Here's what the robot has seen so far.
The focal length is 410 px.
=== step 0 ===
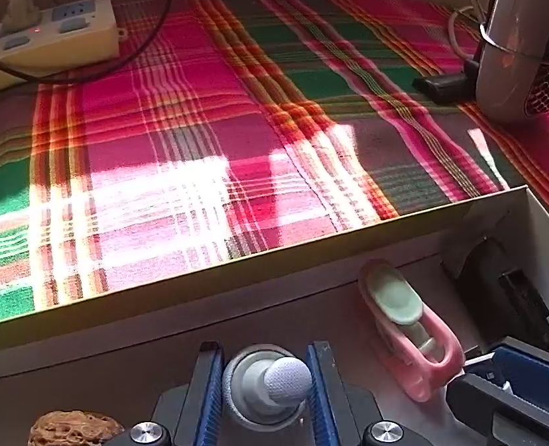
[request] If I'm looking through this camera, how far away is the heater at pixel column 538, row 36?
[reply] 195 mm
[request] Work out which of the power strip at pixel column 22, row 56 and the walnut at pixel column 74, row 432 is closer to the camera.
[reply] the walnut
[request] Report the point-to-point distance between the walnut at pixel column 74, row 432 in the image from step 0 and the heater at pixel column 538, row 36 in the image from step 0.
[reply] 295 mm
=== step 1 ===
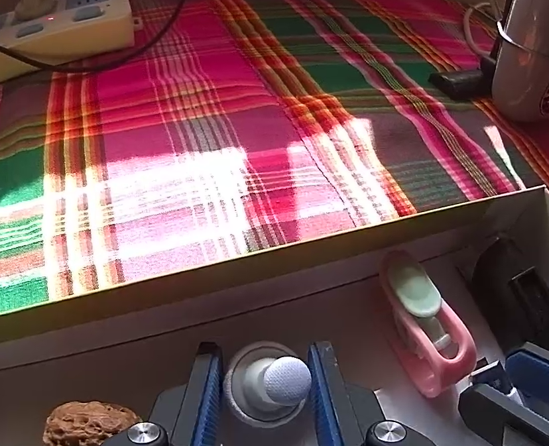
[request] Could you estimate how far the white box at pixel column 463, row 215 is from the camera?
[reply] 142 mm
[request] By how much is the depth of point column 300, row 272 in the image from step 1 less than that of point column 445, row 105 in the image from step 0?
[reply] 135 mm
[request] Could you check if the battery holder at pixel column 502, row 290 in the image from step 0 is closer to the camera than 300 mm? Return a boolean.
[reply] true
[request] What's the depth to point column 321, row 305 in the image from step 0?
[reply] 147 mm
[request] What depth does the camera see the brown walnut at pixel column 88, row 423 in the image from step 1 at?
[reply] 85 mm
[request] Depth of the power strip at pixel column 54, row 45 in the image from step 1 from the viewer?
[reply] 220 mm
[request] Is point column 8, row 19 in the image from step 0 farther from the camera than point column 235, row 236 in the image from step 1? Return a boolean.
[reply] true
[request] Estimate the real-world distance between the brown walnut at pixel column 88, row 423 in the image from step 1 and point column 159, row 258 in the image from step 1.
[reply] 74 mm
